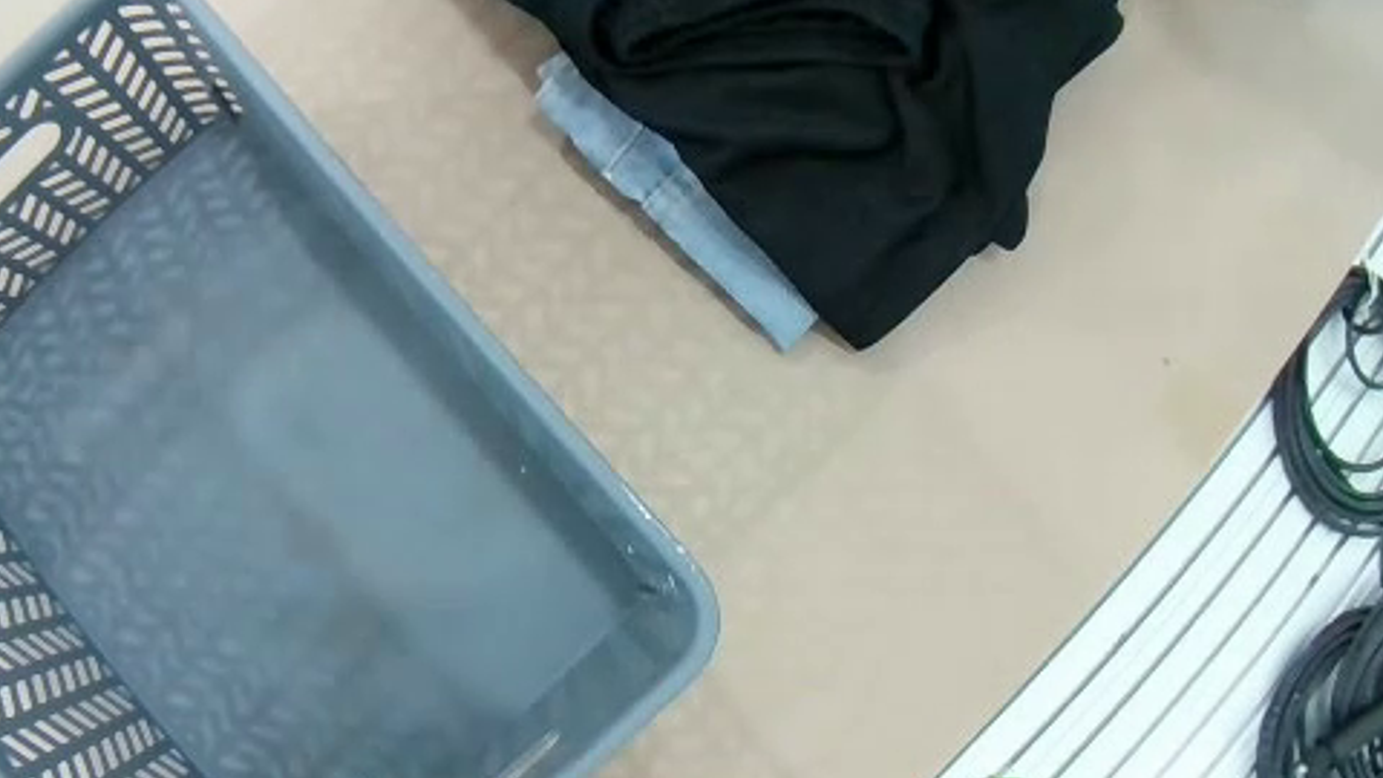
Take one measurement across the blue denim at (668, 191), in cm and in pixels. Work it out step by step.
Physical span ≈ 15.6 cm
Endpoints: (542, 65), (807, 330)
Span in pixels = sqrt((807 - 542)^2 + (330 - 65)^2) = 375 px
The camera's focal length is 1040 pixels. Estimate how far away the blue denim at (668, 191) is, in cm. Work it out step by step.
Depth = focal length * physical span / span in pixels = 1040 * 15.6 / 375 = 43.3 cm
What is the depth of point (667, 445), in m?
0.43
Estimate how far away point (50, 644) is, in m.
0.37
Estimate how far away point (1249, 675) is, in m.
0.60
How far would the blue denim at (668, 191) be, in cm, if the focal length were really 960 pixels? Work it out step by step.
Depth = focal length * physical span / span in pixels = 960 * 15.6 / 375 = 39.9 cm
